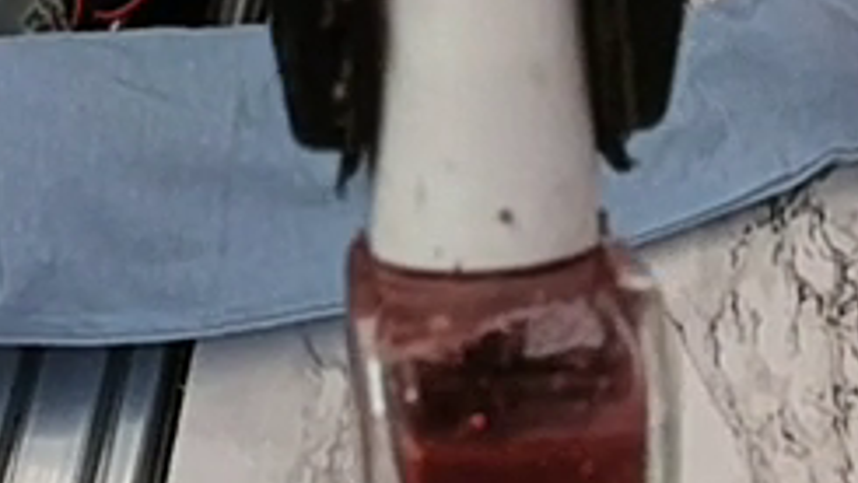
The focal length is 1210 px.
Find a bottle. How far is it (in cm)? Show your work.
Location: (513, 362)
Opposite edges: (352, 292), (638, 268)
Size in pixels = sqrt((638 - 352)**2 + (292 - 268)**2) = 287 px
True size ~ 1.9 cm
Distance from the camera = focal length * true size / size in pixels = 1210 * 1.9 / 287 = 8.0 cm
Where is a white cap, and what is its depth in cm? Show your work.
Location: (488, 180)
Opposite edges: (386, 36), (583, 36)
Size in pixels = 583 - 386 = 197 px
True size ~ 1.3 cm
Distance from the camera = focal length * true size / size in pixels = 1210 * 1.3 / 197 = 8.0 cm
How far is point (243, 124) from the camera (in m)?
0.359
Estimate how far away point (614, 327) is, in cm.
7.5
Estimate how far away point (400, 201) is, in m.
0.079
